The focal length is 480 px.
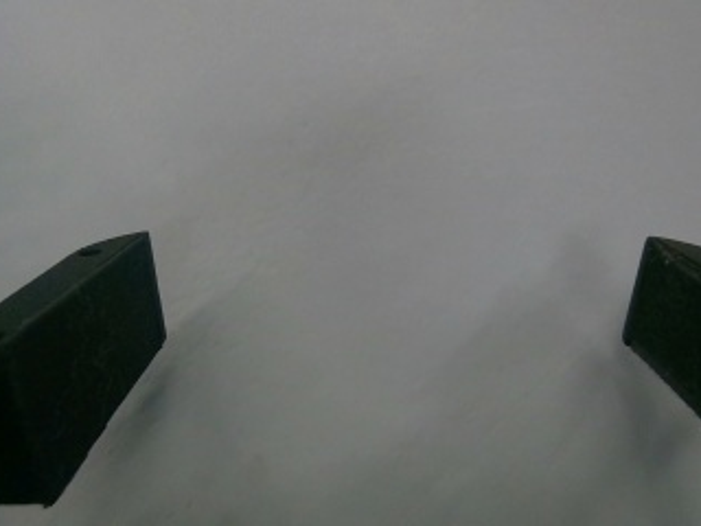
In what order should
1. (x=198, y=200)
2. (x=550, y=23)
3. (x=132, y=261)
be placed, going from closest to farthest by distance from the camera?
(x=132, y=261) → (x=198, y=200) → (x=550, y=23)

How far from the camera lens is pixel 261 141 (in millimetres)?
129

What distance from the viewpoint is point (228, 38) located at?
0.146 meters

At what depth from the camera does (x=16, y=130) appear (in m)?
0.133

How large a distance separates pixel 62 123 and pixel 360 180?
8.6 centimetres

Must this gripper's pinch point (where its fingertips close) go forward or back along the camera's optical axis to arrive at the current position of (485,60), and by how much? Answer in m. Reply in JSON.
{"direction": "forward", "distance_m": 0.028}

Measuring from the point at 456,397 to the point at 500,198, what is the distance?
0.052m

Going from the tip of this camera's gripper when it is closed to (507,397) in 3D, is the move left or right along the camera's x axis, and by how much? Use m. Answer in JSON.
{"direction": "right", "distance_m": 0.020}

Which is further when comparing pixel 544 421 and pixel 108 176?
pixel 108 176

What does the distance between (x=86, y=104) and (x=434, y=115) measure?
0.326 feet

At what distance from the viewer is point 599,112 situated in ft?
0.430

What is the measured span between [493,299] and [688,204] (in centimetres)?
5.9

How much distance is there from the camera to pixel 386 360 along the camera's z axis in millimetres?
104

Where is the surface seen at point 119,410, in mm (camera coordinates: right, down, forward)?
(-48, 31, 100)

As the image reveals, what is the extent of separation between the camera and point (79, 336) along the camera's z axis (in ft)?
0.219

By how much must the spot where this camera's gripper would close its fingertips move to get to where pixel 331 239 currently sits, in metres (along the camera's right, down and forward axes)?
(-0.018, -0.012, 0.004)

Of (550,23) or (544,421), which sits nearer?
(544,421)

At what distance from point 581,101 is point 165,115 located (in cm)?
11.8

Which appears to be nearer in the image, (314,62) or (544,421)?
(544,421)

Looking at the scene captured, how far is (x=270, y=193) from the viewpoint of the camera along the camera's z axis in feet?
0.401

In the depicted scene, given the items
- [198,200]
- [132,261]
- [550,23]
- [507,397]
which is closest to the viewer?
[132,261]

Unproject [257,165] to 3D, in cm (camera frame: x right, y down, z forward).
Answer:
(-2.5, -2.6, 12.6)

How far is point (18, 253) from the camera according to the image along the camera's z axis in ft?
0.382

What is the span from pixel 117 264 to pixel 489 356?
0.076 meters

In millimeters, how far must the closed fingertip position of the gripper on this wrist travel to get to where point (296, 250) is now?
28

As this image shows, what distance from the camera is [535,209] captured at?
11.9cm

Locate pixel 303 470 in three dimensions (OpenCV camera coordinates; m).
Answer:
(-0.009, 0.041, 0.095)
